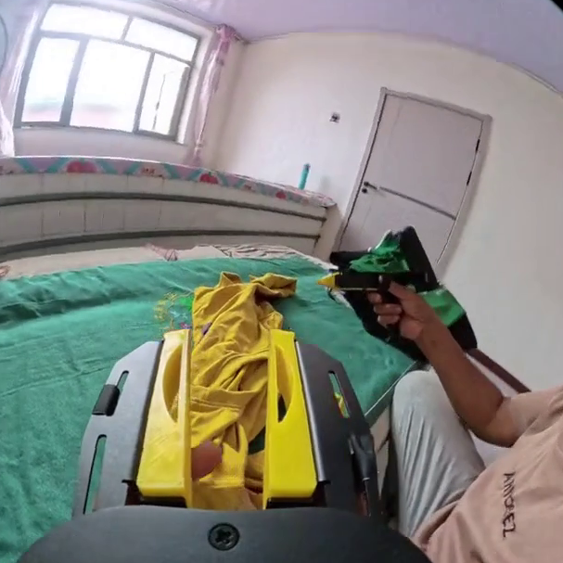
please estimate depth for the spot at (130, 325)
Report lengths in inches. Along the camera's viewing axis, the spot at (130, 325) is 18.8 inches out.
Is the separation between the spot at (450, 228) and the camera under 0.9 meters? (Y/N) N
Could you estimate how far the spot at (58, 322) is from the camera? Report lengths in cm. Seen from the camera, the spot at (58, 322) lies at a depth of 41.2 centimeters.
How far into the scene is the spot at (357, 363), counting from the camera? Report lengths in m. Along the camera's viewing axis, the spot at (357, 363) is 0.610 meters out.
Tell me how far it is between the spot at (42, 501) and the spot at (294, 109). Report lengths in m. The straight-line distance between the spot at (42, 501) and the spot at (294, 109) is 3.801 meters.
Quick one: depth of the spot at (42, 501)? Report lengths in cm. Looking through the camera, the spot at (42, 501) is about 12.7 centimeters away.
